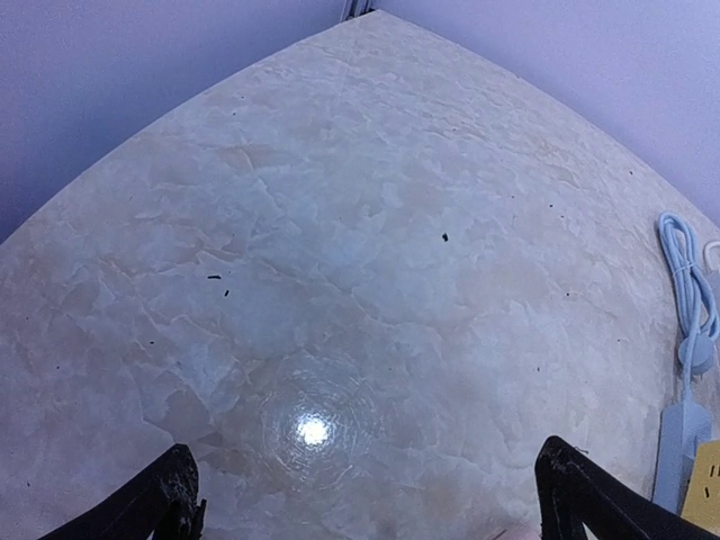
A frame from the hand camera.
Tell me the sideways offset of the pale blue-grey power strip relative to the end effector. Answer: Right 241 millimeters
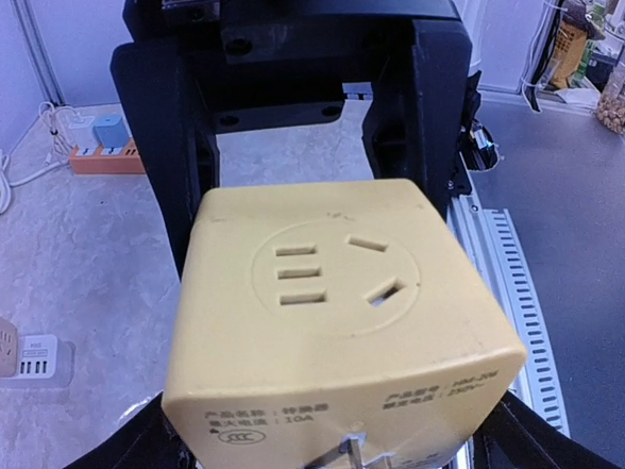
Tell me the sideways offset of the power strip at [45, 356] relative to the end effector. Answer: Left 282 millimeters
